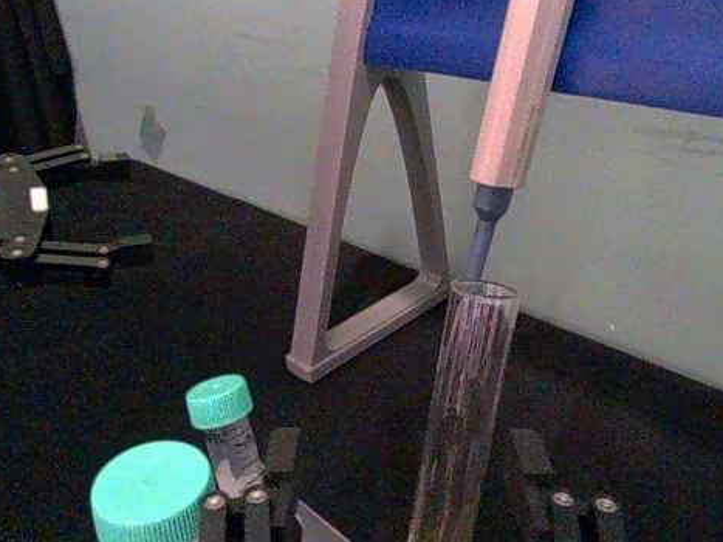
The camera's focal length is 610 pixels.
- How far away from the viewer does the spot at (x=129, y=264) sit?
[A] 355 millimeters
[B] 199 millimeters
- A
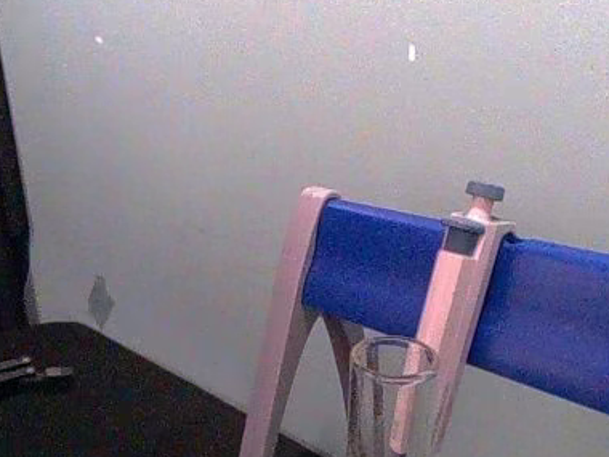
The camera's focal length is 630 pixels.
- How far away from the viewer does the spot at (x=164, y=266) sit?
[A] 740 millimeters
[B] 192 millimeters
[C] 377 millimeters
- A
